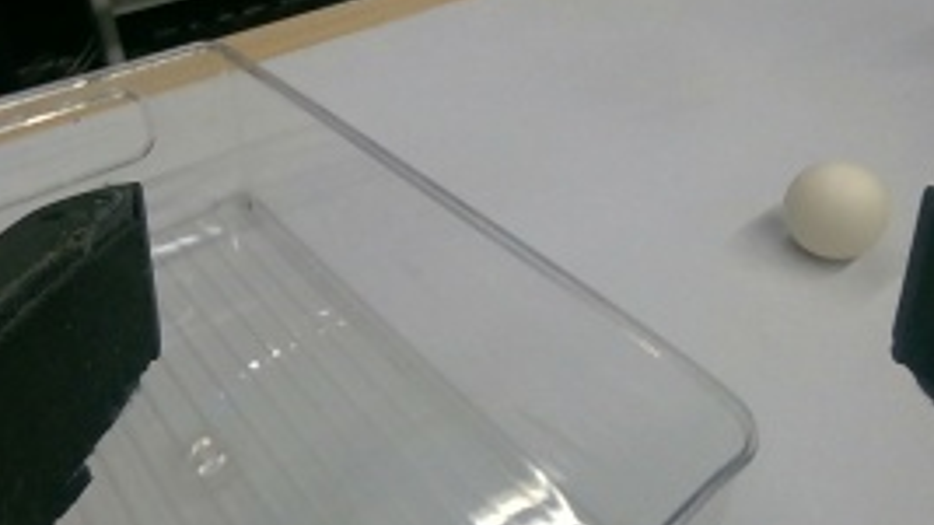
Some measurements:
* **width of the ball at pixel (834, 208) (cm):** 4
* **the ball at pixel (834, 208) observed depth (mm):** 298
